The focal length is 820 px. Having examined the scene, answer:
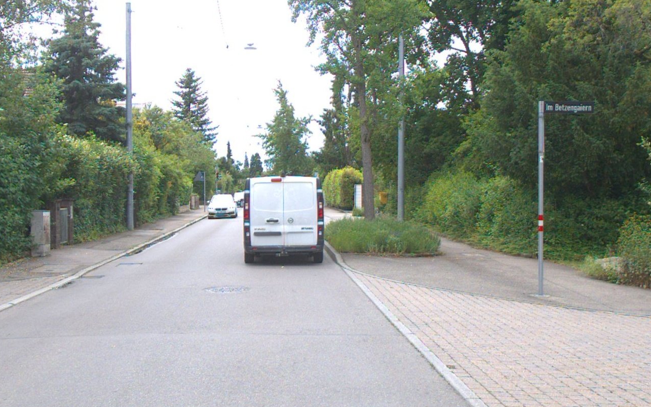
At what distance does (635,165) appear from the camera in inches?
823

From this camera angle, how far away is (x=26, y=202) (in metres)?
19.4

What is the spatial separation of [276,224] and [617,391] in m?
11.2

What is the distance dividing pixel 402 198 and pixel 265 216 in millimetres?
18585

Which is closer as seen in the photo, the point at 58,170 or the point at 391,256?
the point at 391,256

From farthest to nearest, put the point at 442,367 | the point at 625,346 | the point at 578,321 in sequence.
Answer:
1. the point at 578,321
2. the point at 625,346
3. the point at 442,367

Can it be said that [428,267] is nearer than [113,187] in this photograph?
Yes

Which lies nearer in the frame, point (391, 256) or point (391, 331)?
point (391, 331)

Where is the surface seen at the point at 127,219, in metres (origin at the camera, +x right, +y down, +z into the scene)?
(-8.50, 0.67, 34.87)

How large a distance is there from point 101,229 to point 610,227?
17588 millimetres

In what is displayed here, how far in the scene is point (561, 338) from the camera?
1003 cm

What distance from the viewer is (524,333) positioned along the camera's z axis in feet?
33.6

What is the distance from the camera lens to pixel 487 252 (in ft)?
70.8

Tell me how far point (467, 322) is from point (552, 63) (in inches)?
432

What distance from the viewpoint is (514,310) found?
12349 millimetres

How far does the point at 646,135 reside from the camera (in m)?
21.1

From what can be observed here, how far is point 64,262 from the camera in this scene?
1924 centimetres

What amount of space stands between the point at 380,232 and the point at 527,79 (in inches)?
225

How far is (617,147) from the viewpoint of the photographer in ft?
67.6

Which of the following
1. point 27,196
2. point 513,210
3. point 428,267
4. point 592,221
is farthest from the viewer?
point 513,210

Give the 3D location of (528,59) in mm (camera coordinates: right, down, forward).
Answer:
(5226, -3552, 21444)

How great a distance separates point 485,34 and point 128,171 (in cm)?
1626

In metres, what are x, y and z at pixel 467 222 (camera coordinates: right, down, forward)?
(4.46, 0.56, 26.01)
